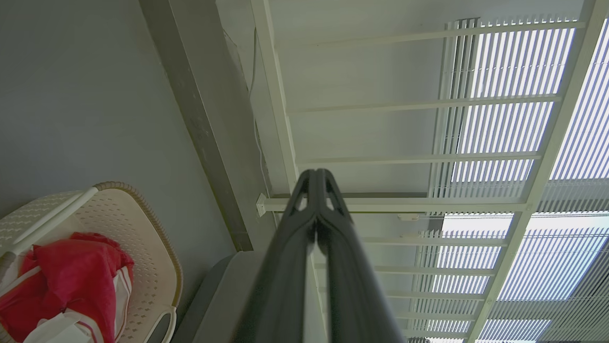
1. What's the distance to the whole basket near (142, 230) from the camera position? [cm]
46.0
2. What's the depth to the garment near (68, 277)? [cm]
36.9
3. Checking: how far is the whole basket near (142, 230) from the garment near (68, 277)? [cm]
11.9
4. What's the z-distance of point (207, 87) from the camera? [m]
0.725
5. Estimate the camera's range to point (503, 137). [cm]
84.3
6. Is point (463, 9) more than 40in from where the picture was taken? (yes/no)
no
